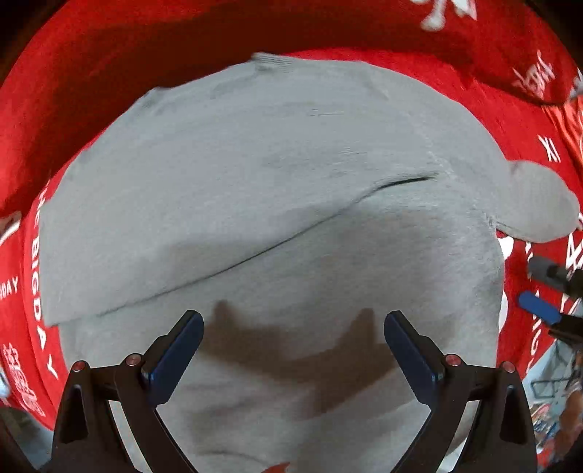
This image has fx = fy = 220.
Estimate depth: the spot at pixel (111, 152). Report lengths in mm.
approximately 177mm

Estimate depth: the spot at pixel (134, 372). Report lengths in mm.
approximately 55mm

Estimate depth: the spot at pixel (204, 406). Report lengths in mm.
approximately 113mm

Estimate depth: the spot at pixel (410, 70). Report lengths in mm.
approximately 210mm

Estimate depth: the spot at pixel (200, 65). Report lengths in mm.
approximately 183mm

Estimate depth: the spot at pixel (251, 375). Report lengths in mm.
approximately 120mm

Tell me the distance from the camera to the spot at pixel (345, 115). Report lengths in mm.
approximately 170mm

How far apart, point to point, are the spot at pixel (345, 115) and the spot at pixel (204, 406)? Report lengths in mm.
approximately 253mm

